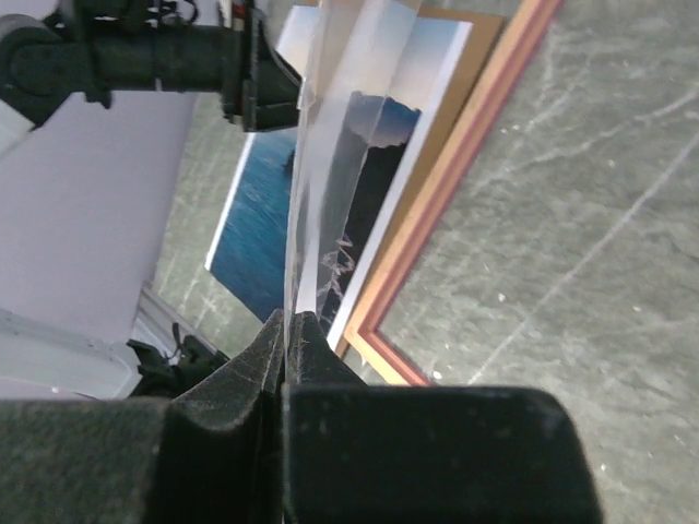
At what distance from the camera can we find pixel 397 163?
1.623 ft

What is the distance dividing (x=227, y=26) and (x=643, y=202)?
34.4 centimetres

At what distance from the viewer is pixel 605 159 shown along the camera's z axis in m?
0.37

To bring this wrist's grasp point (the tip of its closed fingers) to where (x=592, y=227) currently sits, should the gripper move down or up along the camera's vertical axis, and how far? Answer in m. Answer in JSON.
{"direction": "up", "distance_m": 0.044}

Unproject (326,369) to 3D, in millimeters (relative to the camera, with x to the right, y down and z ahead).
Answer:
(-5, 21, 93)

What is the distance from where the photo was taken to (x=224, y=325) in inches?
26.86

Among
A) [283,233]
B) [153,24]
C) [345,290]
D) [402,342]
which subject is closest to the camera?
[153,24]

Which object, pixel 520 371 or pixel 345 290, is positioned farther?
pixel 345 290

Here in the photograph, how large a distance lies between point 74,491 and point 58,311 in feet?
2.91

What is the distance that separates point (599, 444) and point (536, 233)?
0.16 m

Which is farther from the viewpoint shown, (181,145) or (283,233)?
(181,145)

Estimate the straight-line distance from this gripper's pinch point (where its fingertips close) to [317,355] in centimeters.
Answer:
4.9

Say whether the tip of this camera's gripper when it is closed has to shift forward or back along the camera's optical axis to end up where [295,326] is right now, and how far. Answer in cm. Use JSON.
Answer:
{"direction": "back", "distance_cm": 2.7}

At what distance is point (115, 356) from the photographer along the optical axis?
0.54 m

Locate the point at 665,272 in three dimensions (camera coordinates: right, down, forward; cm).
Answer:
(21.6, 0.7, 33.9)

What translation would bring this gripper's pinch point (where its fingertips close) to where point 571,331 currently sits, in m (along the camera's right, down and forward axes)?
(0.186, 0.035, 0.226)

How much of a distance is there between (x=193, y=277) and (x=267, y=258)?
194mm

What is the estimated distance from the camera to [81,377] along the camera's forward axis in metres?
0.50

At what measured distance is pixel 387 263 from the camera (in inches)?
18.74

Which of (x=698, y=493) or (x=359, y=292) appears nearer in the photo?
(x=698, y=493)

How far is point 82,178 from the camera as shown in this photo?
0.73 metres

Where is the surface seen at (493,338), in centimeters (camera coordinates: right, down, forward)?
(12.2, 6.6, 41.5)

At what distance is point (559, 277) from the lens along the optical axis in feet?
1.26

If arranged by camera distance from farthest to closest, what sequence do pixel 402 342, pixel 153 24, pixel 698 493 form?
pixel 402 342
pixel 153 24
pixel 698 493

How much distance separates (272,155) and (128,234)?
13.72 inches

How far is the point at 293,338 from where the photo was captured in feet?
0.37

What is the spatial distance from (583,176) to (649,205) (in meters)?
0.05
